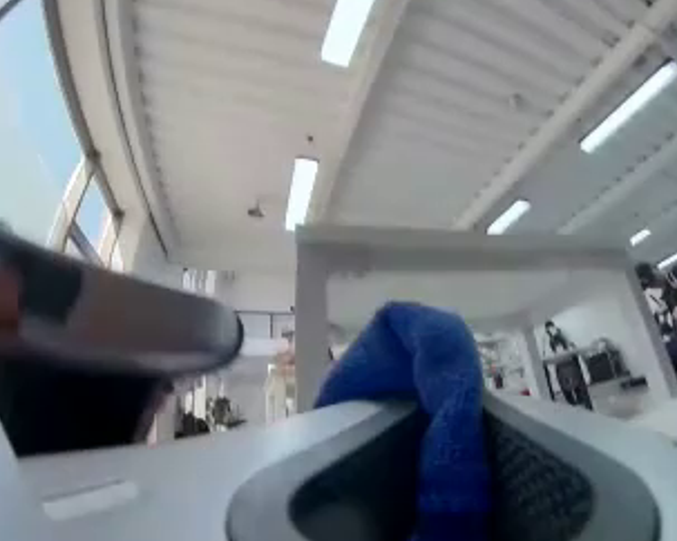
- How far does the camera sit from the spot at 153,112?
- 2.90 m
- How far back from the lens is the spot at 465,68?
- 2.33 m
- How much distance separates the camera from the spot at 427,157?
- 3.37 m
